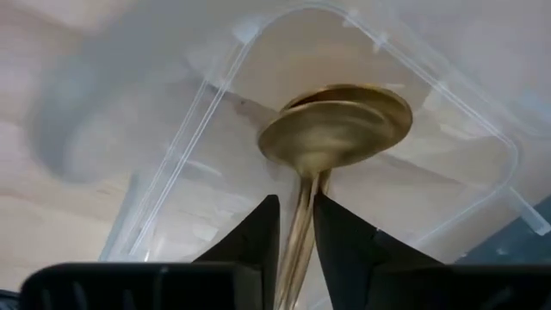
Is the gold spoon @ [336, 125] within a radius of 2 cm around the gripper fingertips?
Nope.
